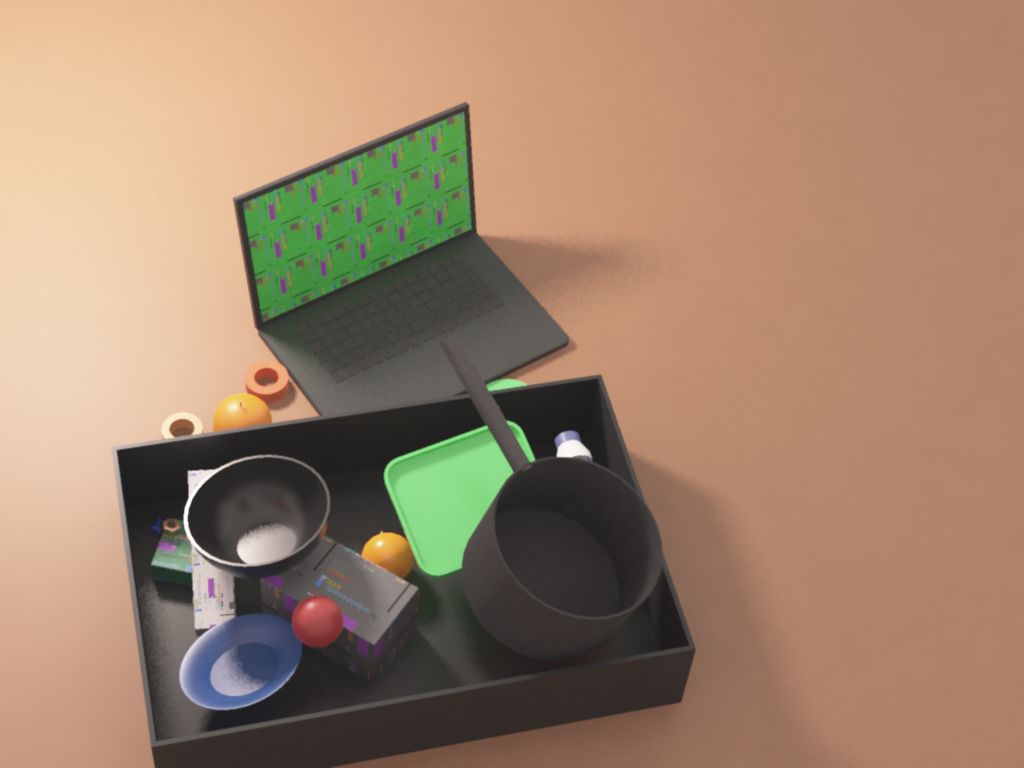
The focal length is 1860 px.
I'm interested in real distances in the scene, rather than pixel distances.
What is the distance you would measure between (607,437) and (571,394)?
0.07 m

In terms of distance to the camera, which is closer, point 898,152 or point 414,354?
point 414,354

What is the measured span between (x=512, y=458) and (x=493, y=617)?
176 mm

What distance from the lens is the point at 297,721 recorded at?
197.7cm

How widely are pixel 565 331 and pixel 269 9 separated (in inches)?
30.43

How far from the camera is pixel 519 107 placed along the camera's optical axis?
9.093 ft

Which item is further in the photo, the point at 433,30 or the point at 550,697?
the point at 433,30

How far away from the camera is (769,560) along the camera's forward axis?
7.510ft

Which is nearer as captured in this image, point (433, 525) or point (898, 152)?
point (433, 525)

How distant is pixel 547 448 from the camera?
7.781 feet

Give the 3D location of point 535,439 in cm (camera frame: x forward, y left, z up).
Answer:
(236.7, -3.0, -7.1)

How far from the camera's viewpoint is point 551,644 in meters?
2.03

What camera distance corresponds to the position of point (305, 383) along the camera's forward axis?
240.1 centimetres

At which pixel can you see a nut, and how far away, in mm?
(169, 530), 2203 mm

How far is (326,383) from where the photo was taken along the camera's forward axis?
2403 millimetres

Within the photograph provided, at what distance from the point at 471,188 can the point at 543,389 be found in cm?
38.1

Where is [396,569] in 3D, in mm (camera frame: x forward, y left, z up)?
(2190, 136, -219)

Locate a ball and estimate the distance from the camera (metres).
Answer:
[317, 621], 2.037 metres

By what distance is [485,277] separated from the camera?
253.7 centimetres
